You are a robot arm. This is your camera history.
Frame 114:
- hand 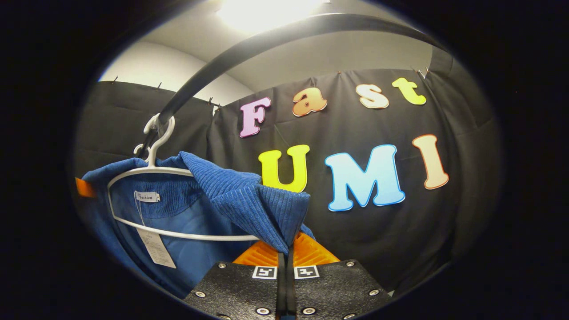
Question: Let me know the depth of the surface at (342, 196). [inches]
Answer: 24.7 inches

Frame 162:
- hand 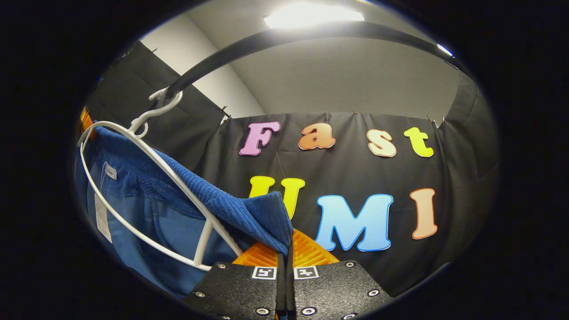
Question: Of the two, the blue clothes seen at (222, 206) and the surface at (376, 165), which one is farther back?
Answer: the surface at (376, 165)

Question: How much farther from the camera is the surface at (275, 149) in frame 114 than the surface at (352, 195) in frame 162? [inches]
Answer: 10.0 inches

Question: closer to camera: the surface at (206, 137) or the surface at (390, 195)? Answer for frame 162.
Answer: the surface at (390, 195)

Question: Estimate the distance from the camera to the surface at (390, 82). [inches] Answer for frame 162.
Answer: 55.0 inches

